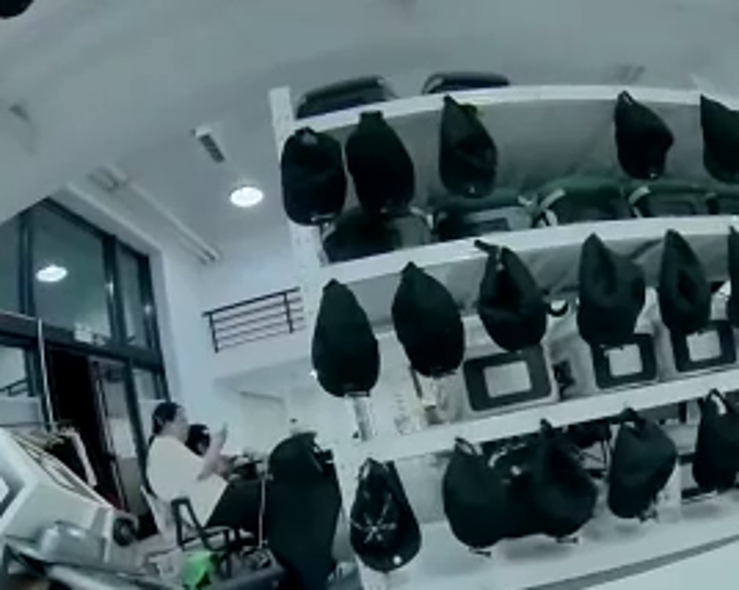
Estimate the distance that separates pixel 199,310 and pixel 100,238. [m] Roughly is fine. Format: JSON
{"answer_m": 1.80}
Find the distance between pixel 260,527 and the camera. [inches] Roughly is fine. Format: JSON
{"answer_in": 71}
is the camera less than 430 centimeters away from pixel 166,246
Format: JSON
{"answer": false}
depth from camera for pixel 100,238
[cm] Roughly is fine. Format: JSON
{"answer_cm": 544}
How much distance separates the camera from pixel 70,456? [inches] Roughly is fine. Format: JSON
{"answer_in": 123}
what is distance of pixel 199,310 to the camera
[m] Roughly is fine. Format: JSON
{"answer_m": 6.53}
